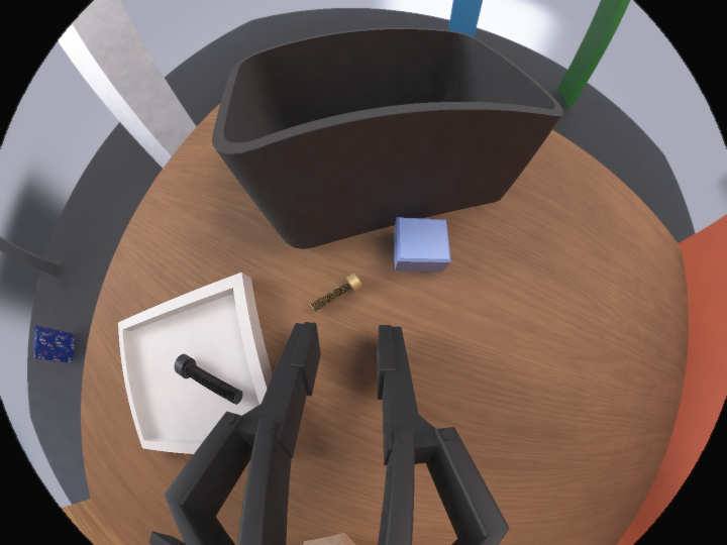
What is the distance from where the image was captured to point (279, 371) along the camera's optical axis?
0.091 m

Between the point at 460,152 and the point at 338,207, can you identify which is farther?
the point at 338,207

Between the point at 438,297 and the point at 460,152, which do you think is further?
the point at 438,297

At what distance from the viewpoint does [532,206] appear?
158mm

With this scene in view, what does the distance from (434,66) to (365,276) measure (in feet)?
0.607

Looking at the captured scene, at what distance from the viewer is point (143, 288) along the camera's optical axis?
0.487 feet

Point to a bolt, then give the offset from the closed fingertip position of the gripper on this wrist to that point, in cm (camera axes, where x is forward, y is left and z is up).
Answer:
(342,290), offset (1.1, 0.4, 2.7)

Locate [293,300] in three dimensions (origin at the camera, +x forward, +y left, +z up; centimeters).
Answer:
(14.2, 4.3, -1.7)

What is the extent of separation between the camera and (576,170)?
0.567 ft

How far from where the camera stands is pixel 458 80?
0.149 m

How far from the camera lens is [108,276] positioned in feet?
0.506

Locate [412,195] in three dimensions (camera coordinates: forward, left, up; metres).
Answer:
(0.125, -0.027, 0.043)

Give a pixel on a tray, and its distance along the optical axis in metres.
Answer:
[212,348], 0.131 metres

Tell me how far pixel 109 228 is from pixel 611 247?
239.1 cm

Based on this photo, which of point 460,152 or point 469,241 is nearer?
point 460,152

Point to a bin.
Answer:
(382, 145)

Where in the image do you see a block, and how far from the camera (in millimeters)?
(421, 244), 128 millimeters

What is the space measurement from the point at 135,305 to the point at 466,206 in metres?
0.290

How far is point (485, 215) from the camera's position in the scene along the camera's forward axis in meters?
0.156

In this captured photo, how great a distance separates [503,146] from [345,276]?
0.386 feet

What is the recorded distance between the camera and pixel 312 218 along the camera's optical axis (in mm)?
120
